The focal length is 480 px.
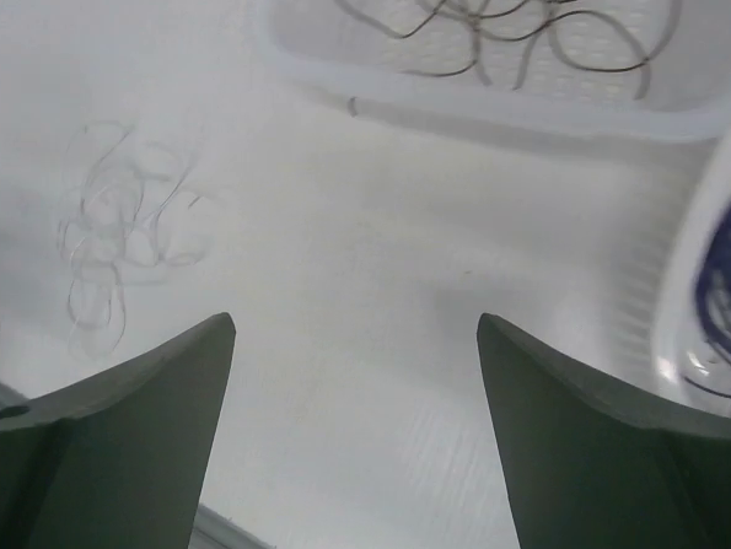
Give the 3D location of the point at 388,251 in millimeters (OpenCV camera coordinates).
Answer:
(17, -17, 358)

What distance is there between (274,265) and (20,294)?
29.0cm

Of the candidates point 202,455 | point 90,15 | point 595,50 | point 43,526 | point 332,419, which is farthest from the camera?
point 90,15

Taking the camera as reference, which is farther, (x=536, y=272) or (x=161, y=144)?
(x=161, y=144)

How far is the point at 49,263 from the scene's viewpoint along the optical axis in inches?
18.20

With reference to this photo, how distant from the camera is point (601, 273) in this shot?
1.028ft

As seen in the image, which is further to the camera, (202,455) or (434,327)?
(434,327)

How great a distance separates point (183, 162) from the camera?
0.417 metres

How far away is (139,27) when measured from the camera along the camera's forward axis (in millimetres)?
437

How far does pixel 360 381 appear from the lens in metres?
0.362

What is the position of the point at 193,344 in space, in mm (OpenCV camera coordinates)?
(-41, 17, 114)

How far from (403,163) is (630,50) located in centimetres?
16.1

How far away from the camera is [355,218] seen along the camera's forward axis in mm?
367

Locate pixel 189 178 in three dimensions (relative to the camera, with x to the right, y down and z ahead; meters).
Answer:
(-0.153, -0.084, 0.415)

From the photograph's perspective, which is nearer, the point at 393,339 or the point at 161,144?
the point at 393,339

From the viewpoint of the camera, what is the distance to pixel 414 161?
0.354m

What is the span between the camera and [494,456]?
0.330 meters

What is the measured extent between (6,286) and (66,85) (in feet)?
0.699

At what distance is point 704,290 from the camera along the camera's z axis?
0.940ft

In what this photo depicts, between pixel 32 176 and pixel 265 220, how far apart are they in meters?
0.274

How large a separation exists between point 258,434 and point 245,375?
0.049 meters

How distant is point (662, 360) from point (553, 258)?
0.298ft

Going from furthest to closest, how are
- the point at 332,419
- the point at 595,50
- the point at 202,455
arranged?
the point at 332,419 > the point at 595,50 > the point at 202,455
